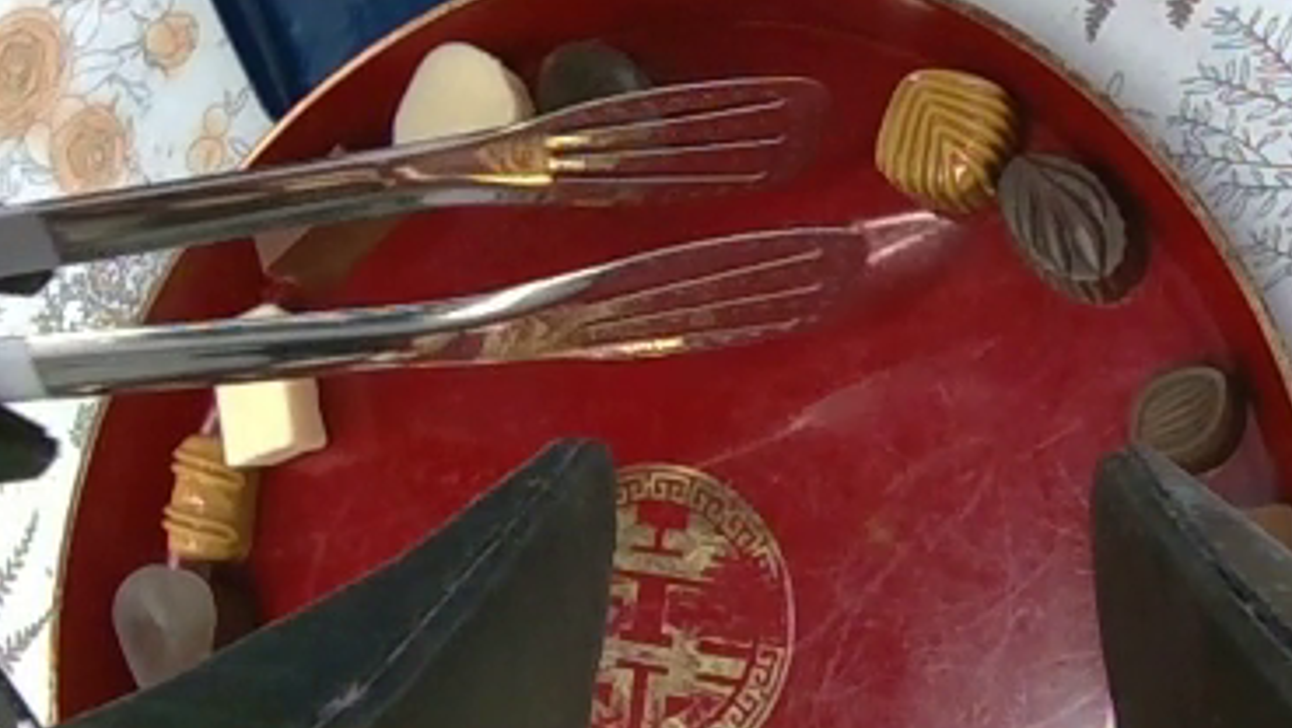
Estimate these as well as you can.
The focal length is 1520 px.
### If you kept only the pixel columns with index below width / 2, would the part of the glossy red plate located at x=849, y=687 still be visible?
A: yes B: no
B

### If the arm reached for the image centre instead of the glossy red plate located at x=849, y=687, which way would it need to shift to reach the glossy red plate located at x=849, y=687, right or left?
A: left B: right
B

